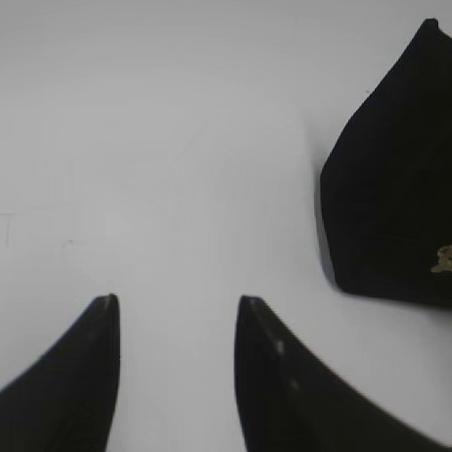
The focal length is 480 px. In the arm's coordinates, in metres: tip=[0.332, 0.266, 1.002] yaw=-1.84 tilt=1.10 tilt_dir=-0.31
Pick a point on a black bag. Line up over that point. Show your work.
Black bag: pixel (402, 177)
Where the gripper would land: below the picture
Offset right in the picture ≈ 0.177 m
Offset up in the picture ≈ 0.196 m
Picture right, in the arm's axes = (cos(yaw), sin(yaw)) = (cos(-1.84), sin(-1.84)) = (-0.266, -0.964)
Picture up, in the arm's axes = (-sin(yaw), cos(yaw)) = (0.964, -0.266)
Move = offset right * picture right + offset up * picture up = 0.177 * (-0.266, -0.964) + 0.196 * (0.964, -0.266) = (0.142, -0.223) m
Target = tip + move = (0.332, 0.266) + (0.142, -0.223) = (0.474, 0.043) m
Length of the move = sqrt(0.142^2 + (-0.223)^2) = 0.264 m
Already lined up (within 0.02 m)? 0.264 >= 0.02, so no
